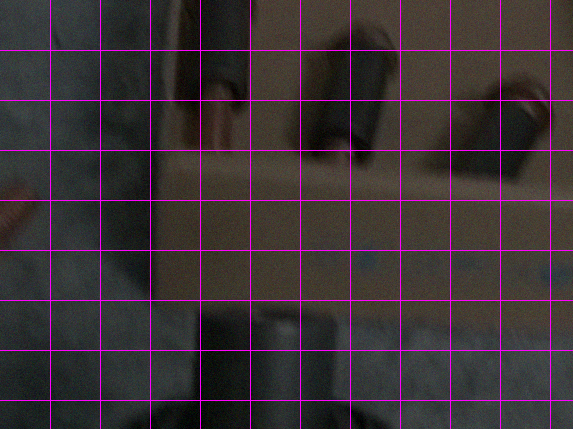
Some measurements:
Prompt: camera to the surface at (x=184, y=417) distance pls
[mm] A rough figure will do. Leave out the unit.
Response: 120

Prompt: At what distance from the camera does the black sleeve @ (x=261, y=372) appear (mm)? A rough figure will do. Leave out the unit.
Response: 111

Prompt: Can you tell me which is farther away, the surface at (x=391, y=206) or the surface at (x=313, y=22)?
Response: surface at (x=313, y=22)

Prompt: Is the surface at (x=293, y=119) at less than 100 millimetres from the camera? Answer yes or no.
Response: no

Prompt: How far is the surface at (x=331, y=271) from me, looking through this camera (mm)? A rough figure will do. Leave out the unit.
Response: 199

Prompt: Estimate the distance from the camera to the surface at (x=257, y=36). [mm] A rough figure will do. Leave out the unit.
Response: 274

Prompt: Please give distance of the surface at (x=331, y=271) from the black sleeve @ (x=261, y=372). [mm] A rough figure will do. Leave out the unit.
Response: 89

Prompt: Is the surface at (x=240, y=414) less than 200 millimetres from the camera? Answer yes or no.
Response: yes

